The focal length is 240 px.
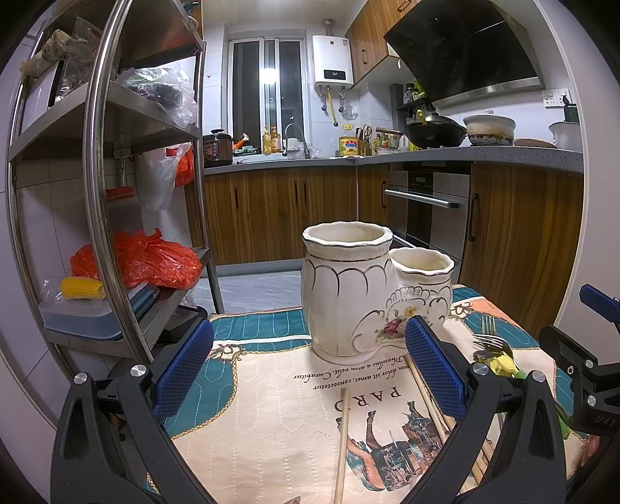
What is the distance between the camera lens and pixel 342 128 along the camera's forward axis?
180.4 cm

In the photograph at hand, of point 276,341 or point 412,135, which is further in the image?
point 412,135

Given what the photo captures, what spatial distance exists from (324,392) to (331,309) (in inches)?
3.21

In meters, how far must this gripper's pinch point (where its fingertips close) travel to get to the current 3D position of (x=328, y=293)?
0.071

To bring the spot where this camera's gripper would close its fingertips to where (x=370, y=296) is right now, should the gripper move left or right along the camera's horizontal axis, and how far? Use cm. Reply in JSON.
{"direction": "right", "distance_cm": 5.4}

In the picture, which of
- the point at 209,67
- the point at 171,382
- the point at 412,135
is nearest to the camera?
the point at 171,382

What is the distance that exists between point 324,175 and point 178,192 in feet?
3.229

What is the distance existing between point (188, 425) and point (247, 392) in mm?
68

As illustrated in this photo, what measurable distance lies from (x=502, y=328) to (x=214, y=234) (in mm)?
1653

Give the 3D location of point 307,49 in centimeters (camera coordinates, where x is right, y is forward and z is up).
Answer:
(0.3, 173.6, 206.1)

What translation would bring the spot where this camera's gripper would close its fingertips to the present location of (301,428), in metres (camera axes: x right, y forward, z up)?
(-0.004, 0.026, -0.107)

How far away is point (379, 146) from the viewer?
1.750 m

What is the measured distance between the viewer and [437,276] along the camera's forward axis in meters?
0.208

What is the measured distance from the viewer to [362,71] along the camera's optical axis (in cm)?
149.8

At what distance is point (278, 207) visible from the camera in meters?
1.593

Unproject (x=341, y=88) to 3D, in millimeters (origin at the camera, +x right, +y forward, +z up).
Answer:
(317, 1817, 1541)

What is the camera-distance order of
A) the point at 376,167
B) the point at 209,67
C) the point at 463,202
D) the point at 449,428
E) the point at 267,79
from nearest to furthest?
1. the point at 449,428
2. the point at 463,202
3. the point at 376,167
4. the point at 209,67
5. the point at 267,79

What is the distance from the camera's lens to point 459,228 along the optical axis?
677mm

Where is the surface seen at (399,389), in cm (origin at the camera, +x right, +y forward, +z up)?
(8.8, 18.9, -12.8)

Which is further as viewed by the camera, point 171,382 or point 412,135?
point 412,135

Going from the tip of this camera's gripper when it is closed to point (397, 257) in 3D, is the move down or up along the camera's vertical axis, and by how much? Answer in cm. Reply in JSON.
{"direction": "up", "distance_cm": 3.1}

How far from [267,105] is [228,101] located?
387 millimetres

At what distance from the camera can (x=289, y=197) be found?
1583 mm

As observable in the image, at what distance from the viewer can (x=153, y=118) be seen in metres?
0.361

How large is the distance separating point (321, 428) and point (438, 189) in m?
0.861

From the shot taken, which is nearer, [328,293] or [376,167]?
[328,293]

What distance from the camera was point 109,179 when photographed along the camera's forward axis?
61.6cm
